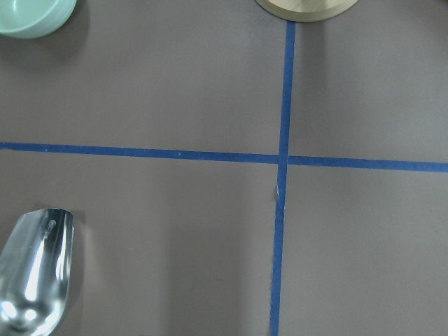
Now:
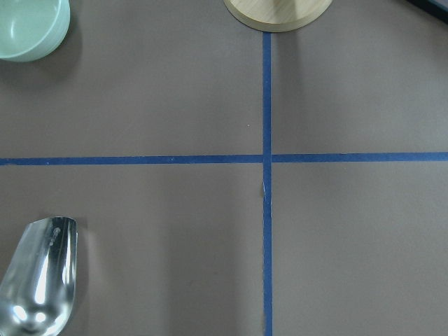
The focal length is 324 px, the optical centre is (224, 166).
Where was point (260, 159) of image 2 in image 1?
[276, 159]
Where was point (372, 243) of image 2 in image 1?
[391, 259]
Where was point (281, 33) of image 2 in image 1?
[307, 23]
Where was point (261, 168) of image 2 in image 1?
[276, 169]
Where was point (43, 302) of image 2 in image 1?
[33, 299]
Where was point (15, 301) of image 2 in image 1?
[3, 296]
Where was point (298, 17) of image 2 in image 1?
[327, 6]
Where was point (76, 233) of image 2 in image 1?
[73, 227]
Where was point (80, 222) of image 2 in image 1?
[78, 215]
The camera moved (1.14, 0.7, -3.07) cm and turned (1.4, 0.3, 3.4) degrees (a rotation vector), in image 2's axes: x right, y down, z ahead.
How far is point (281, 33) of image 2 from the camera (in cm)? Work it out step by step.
In image 1: (307, 23)
Lens distortion: small
With the camera's turn undone = (307, 23) rotated by (-1.4, -0.3, -3.4) degrees = (296, 28)
Shift in x = 296 - 281 = 15 px
Pixels from centre = 296 - 224 = 72 px
Depth = (focal length · move right - pixels from centre · move ahead) / shift = (324 · 1.14 - 72 · (-3.07)) / 15 = (369.36 - (-221.04)) / 15 = 590.4 / 15 = 39.4 cm
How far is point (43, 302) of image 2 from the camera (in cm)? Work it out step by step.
In image 1: (33, 299)
Lens distortion: small
With the camera's turn undone = (33, 299) rotated by (-1.4, -0.3, -3.4) degrees = (37, 320)
Shift in y = 320 - 302 = 18 px
Pixels from centre = 320 - 166 = 154 px
Depth = (focal length · move down - pixels from centre · move ahead) / shift = (324 · 0.7 - 154 · (-3.07)) / 18 = (226.8 - (-472.78)) / 18 = 699.58 / 18 = 38.9 cm
